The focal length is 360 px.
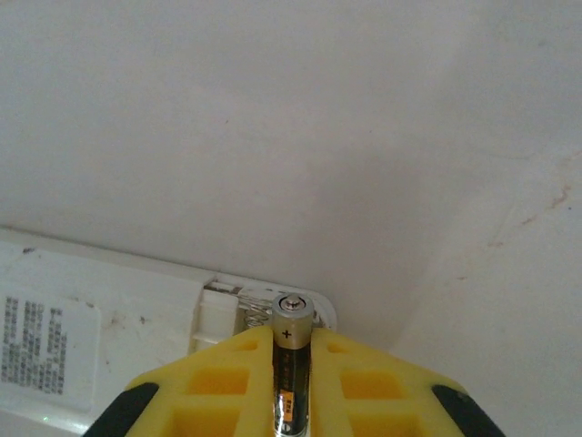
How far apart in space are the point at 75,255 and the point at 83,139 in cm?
3.9

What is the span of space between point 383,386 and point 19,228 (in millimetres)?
126

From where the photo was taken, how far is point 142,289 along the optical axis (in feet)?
0.31

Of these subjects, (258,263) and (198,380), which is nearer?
(198,380)

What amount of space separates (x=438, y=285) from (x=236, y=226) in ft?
0.19

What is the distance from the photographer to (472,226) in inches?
3.64

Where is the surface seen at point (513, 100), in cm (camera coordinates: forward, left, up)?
(8.9, -5.6, 3.0)

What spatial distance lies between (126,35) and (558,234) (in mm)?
133

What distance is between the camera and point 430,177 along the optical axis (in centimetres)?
9.4

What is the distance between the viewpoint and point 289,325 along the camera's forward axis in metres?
0.08

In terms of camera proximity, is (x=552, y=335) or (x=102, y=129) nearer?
(x=552, y=335)

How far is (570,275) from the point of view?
0.291 ft

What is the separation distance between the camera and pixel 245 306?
0.10m

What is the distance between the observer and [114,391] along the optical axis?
0.10 m

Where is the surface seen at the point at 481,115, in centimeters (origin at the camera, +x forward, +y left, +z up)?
(9.0, -4.9, 2.6)

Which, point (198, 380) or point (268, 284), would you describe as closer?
point (198, 380)

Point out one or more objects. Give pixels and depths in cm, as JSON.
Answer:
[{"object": "small spring", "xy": [257, 312], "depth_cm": 9.6}, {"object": "battery", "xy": [292, 360], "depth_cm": 8.5}]

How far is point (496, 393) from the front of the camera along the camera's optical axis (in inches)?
3.69
